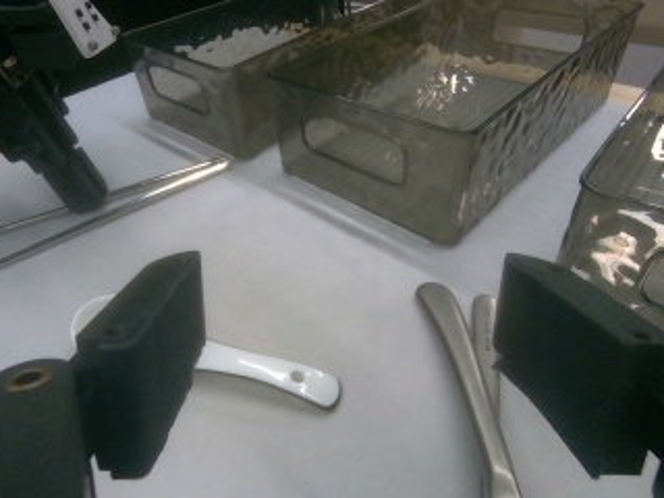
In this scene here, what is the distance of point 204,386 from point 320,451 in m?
0.064

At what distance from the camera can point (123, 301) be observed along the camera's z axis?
73mm

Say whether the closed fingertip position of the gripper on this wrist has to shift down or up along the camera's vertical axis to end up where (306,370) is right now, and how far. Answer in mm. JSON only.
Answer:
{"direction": "down", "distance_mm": 49}

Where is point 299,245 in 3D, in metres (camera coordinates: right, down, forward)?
(-0.021, -0.002, 0.285)

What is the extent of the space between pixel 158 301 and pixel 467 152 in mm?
194

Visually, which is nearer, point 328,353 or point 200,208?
point 328,353

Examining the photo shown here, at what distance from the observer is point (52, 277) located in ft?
0.904

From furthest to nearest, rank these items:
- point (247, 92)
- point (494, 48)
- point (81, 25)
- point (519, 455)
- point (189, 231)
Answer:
point (494, 48) → point (247, 92) → point (189, 231) → point (81, 25) → point (519, 455)

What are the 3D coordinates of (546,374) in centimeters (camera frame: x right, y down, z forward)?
(4.0, 2.4, 8.6)

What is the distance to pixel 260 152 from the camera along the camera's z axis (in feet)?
1.222

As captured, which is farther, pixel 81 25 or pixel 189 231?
pixel 189 231

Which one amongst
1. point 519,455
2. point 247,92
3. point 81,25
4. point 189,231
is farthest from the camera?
point 247,92

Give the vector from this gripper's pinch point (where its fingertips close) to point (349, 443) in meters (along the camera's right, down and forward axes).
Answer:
(0.004, 0.075, 0.077)

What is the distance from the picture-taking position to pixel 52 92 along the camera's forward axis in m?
0.296

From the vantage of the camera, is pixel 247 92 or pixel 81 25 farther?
pixel 247 92

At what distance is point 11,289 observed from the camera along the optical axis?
0.269 meters

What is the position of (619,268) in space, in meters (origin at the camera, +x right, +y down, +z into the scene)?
(0.120, 0.008, 0.195)

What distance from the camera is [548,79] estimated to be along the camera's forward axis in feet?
0.892

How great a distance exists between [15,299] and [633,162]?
0.422m

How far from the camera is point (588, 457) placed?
77 millimetres

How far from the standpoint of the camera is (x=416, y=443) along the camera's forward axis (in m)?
0.189

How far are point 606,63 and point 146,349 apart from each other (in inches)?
15.77

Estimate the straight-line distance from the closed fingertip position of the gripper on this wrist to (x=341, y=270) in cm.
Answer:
15.4

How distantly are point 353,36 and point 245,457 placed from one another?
1.005ft

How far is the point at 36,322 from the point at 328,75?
10.29 inches

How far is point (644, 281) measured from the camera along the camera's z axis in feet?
0.629

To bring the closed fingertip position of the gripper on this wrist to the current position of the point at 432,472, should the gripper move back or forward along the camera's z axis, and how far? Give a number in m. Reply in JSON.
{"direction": "forward", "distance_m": 0.068}
